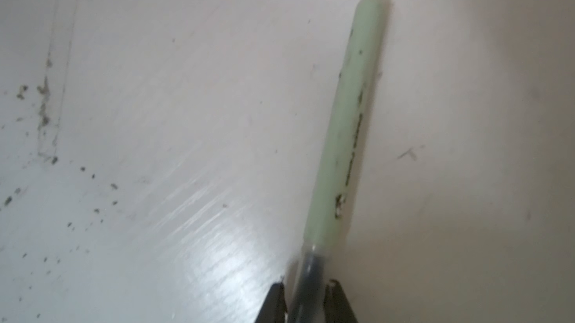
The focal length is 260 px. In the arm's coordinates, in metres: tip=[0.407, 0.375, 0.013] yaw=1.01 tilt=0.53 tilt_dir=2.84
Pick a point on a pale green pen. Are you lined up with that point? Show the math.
Pale green pen: pixel (350, 123)
Going straight down, the gripper lands at: (302, 299)
Gap right in the picture: about 0.017 m
Gap up in the picture: about 0.060 m
Picture right, in the arm's axes = (cos(yaw), sin(yaw)) = (cos(1.01), sin(1.01)) = (0.532, 0.847)
Picture up, in the arm's axes = (-sin(yaw), cos(yaw)) = (-0.847, 0.532)
Move = gap right * picture right + gap up * picture up = 0.017 * (0.532, 0.847) + 0.060 * (-0.847, 0.532) = (-0.042, 0.046) m
New position = tip + move = (0.407, 0.375) + (-0.042, 0.046) = (0.365, 0.421) m
Distance to move = sqrt((-0.042)^2 + 0.046^2) = 0.062 m
Lined up (within 0.02 m)? 0.062 >= 0.02, so no
